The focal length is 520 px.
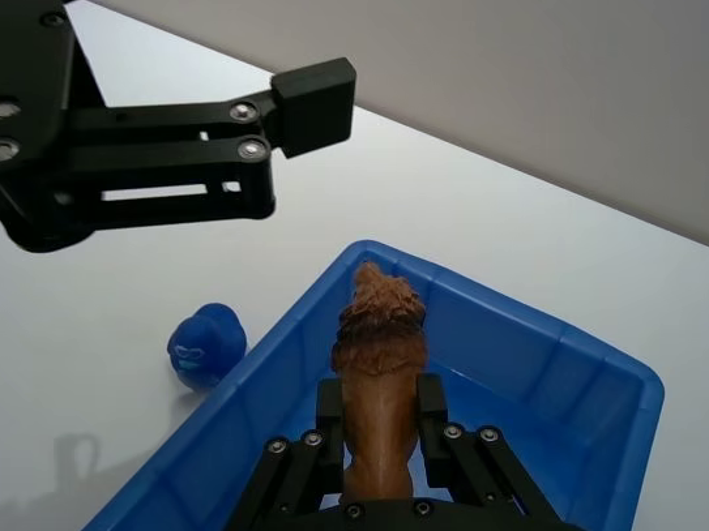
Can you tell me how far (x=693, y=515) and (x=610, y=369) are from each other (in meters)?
0.10

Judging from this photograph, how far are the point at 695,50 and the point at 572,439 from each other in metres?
0.29

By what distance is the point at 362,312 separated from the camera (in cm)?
15.8

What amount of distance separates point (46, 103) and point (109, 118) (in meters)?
0.01

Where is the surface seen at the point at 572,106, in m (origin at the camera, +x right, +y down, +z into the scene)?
(0.186, -0.136, 0.432)

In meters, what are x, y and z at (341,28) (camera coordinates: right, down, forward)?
(-0.013, -0.244, 0.523)

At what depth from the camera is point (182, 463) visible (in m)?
0.22

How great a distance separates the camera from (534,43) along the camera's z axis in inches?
16.58

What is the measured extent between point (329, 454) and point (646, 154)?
0.41m

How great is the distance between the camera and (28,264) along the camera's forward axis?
1.251 ft

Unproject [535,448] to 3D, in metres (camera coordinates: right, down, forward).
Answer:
(0.104, 0.105, 0.293)

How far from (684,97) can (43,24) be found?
41.7 centimetres

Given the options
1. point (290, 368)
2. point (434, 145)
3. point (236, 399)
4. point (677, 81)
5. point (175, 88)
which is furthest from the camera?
point (175, 88)

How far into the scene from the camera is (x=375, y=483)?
13.6 centimetres

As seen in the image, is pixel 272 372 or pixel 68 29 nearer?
pixel 68 29

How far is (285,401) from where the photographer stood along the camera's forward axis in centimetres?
28.7

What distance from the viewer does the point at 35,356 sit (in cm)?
33.0

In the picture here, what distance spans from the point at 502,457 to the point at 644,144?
0.39m

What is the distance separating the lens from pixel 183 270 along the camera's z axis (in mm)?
383

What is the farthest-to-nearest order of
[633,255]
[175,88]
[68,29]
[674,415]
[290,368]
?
[175,88] → [633,255] → [674,415] → [290,368] → [68,29]

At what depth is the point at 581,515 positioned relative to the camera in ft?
0.78

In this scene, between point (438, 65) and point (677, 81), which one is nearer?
point (677, 81)

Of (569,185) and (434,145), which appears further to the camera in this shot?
(434,145)
